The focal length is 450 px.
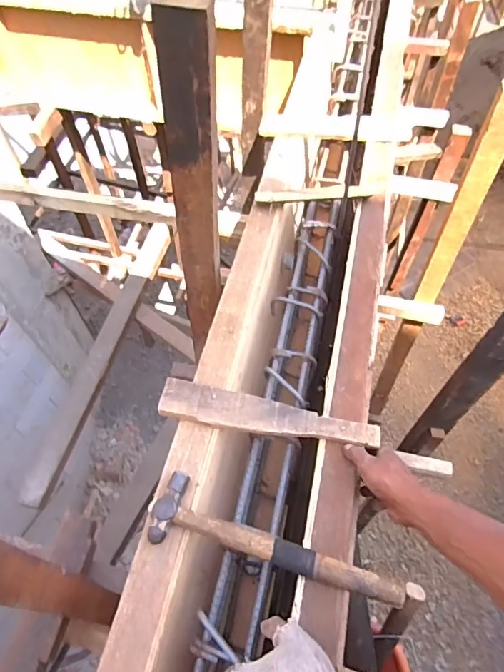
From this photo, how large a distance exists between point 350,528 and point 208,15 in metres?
0.67

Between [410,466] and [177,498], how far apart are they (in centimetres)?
90.4

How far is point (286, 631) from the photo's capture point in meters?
0.53

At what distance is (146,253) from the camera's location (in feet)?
9.41

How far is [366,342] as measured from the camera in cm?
76.3

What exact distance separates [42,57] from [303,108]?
1.06 m

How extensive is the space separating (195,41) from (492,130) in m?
0.82

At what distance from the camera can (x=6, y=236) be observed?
2.34 metres

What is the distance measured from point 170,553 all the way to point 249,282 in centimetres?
48.0

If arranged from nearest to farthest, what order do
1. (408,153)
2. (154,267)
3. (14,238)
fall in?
1. (408,153)
2. (14,238)
3. (154,267)

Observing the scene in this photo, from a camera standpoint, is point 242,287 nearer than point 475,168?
Yes

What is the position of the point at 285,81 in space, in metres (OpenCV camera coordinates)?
(0.116, -0.872, 1.558)

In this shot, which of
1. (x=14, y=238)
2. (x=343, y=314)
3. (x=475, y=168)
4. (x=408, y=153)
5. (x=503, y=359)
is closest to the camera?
(x=343, y=314)

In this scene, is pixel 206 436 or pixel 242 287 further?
pixel 242 287

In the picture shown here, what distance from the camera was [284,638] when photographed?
52.0cm

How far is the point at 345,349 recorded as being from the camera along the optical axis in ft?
2.48

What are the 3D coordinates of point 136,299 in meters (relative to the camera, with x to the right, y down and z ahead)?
(-0.623, -0.199, 2.457)

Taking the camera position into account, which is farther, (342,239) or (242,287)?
(342,239)

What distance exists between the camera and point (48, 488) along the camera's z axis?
6.595ft

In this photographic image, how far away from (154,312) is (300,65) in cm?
145.1

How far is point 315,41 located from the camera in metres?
1.41

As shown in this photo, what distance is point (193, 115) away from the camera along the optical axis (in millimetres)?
607

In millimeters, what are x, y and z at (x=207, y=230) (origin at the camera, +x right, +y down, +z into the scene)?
(-77, -184, 788)
